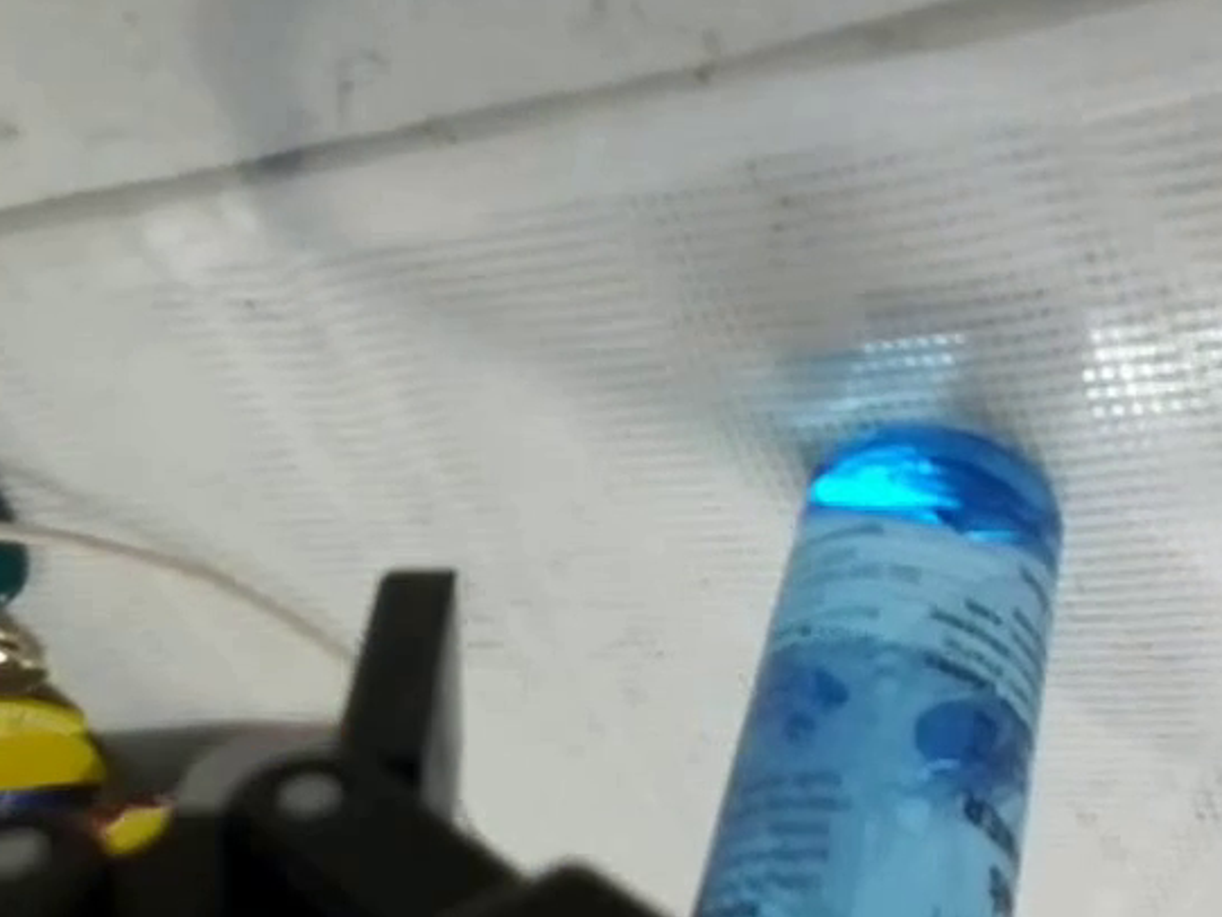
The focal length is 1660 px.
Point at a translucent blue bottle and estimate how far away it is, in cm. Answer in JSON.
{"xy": [873, 818], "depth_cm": 16.4}
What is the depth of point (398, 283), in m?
0.205
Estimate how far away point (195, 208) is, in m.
0.207
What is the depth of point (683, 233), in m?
0.186
